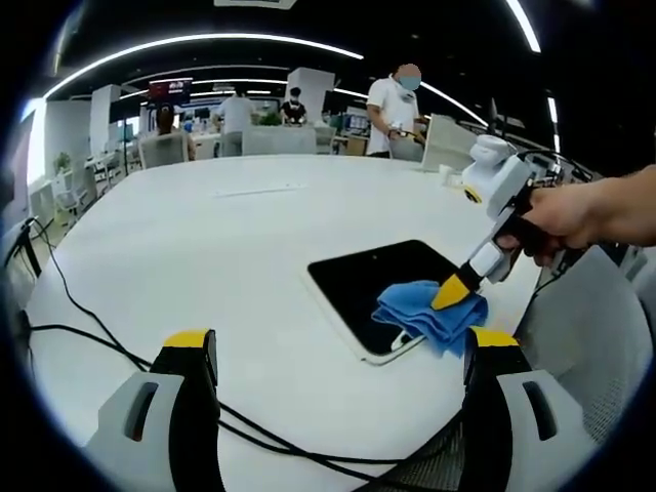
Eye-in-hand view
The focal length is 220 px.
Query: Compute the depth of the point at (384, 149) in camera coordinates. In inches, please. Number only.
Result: 61.3
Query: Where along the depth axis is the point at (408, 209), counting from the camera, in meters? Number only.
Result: 0.566
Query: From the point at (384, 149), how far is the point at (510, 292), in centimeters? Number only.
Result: 150.9
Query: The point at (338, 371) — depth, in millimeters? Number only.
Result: 176
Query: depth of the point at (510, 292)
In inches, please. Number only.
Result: 11.6
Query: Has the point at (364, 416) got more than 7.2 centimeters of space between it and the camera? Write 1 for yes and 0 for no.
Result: 1
